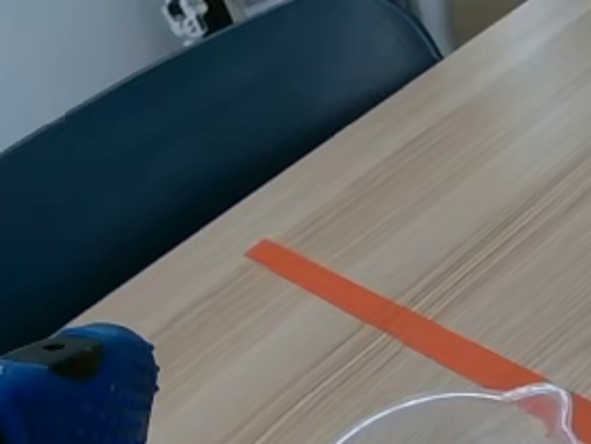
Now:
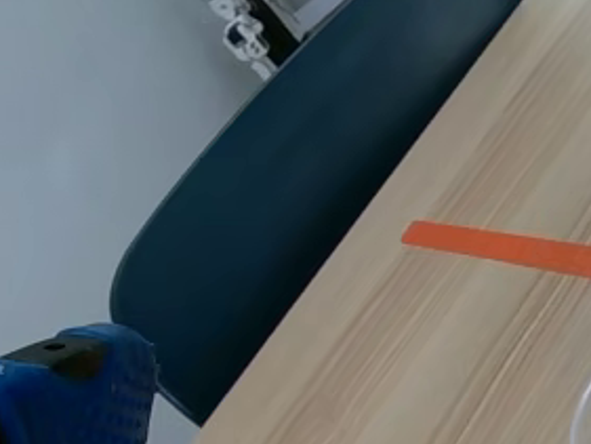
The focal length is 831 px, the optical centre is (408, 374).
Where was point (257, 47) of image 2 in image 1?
[195, 26]
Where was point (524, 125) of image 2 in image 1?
[397, 180]
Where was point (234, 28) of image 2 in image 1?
[177, 0]
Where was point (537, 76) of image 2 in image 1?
[424, 138]
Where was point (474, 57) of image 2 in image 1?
[377, 102]
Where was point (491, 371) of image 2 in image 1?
[281, 408]
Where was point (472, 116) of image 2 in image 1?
[353, 156]
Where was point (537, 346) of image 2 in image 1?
[333, 395]
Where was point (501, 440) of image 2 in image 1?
out of view
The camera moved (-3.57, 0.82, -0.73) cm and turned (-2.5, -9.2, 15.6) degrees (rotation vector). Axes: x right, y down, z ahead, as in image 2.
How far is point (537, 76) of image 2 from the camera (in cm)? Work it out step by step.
Match in image 1: (424, 138)
Lens distortion: small
With the camera's turn undone = (424, 138) rotated by (2.5, 9.2, -15.6) degrees = (487, 82)
Shift in x = 487 − 537 = -50 px
Pixels from centre = 487 − 408 = 79 px
Depth = (focal length × move right − pixels from centre × move ahead) / shift = (831 × (-3.57) − 79 × (-0.73)) / (-50) = (-2966.67 − (-57.67)) / (-50) = -2909 / (-50) = 58.2 cm
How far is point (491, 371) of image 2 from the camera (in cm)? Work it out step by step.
Match in image 1: (281, 408)
Lens distortion: small
With the camera's turn undone = (281, 408) rotated by (2.5, 9.2, -15.6) degrees = (423, 386)
Shift in x = 423 − 491 = -68 px
Pixels from centre = 423 − 408 = 15 px
Depth = (focal length × move right − pixels from centre × move ahead) / shift = (831 × (-3.57) − 15 × (-0.73)) / (-68) = (-2966.67 − (-10.95)) / (-68) = -2955.72 / (-68) = 43.5 cm
